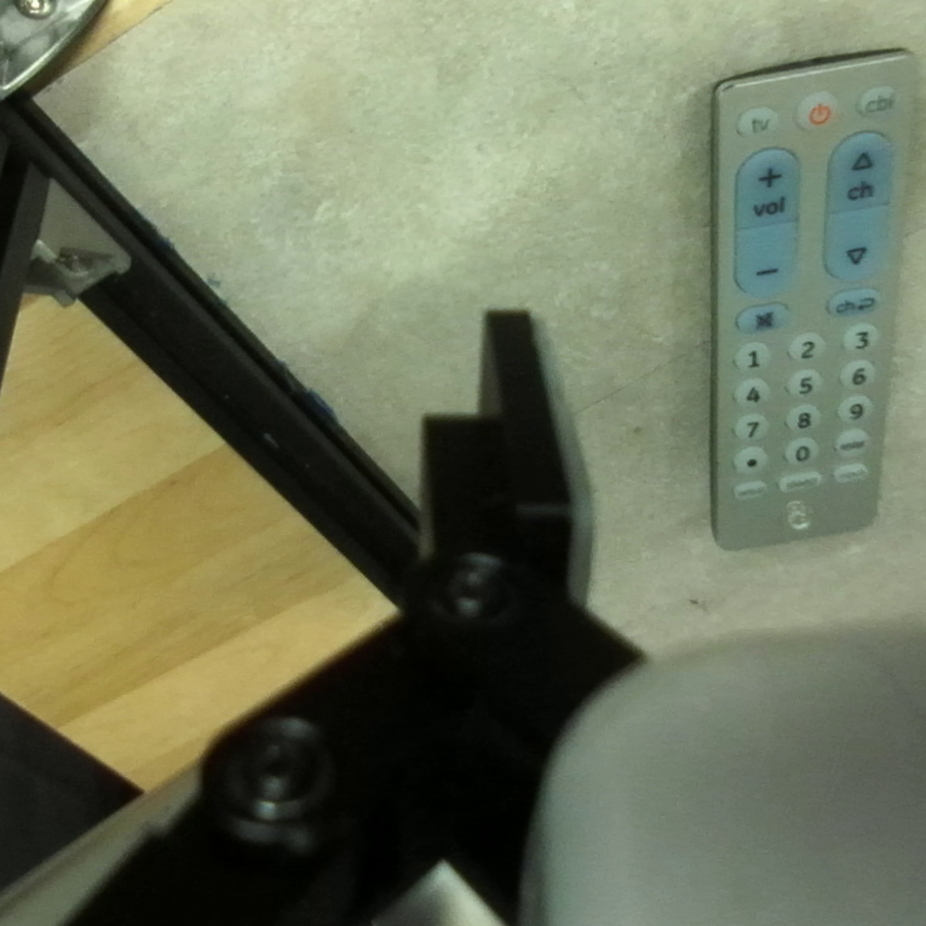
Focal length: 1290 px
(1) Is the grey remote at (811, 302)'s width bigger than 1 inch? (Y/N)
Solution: Y
